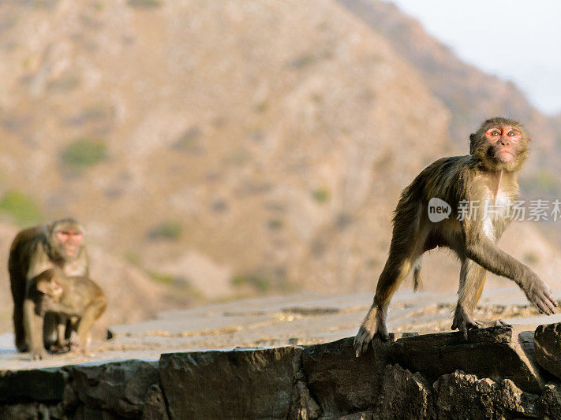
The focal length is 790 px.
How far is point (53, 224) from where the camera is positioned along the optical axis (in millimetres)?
6818

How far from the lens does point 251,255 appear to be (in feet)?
147

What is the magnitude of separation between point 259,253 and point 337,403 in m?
41.2

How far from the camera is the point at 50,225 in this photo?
22.5ft

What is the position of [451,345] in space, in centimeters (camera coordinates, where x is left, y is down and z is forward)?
(-68, 54, 314)

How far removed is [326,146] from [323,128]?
53.7 inches

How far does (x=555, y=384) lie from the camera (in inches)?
112

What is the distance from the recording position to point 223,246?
45623 mm

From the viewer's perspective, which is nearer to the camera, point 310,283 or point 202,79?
point 310,283

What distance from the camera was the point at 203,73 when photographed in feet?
172

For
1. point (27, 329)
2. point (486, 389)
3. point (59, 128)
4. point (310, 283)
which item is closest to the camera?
point (486, 389)

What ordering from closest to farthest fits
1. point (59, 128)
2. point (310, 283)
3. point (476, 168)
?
point (476, 168), point (310, 283), point (59, 128)

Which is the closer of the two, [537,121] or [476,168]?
[476,168]

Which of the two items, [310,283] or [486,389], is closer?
[486,389]

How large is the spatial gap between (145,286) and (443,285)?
14023mm

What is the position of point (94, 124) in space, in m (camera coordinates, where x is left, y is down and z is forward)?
(11.86, -5.43, 50.48)

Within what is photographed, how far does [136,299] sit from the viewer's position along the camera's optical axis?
113 feet

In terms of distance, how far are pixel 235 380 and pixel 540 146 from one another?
75.9 m

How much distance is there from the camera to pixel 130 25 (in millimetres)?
53432

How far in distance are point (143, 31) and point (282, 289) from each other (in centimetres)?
2204

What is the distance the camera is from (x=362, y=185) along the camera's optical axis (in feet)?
148

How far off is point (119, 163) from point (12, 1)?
1510 cm

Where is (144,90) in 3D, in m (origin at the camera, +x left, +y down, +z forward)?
(8.68, -7.67, 50.64)
